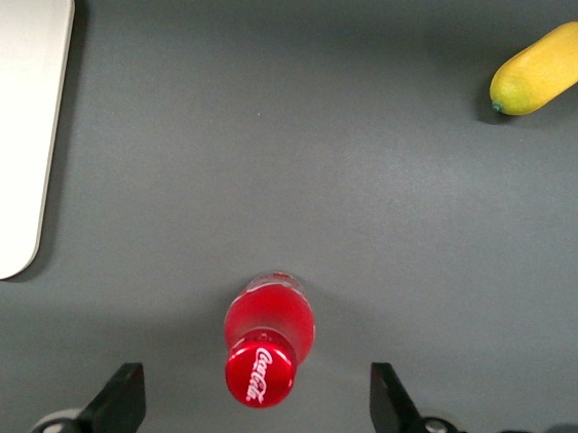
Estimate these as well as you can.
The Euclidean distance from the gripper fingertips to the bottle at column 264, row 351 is 0.4 in.
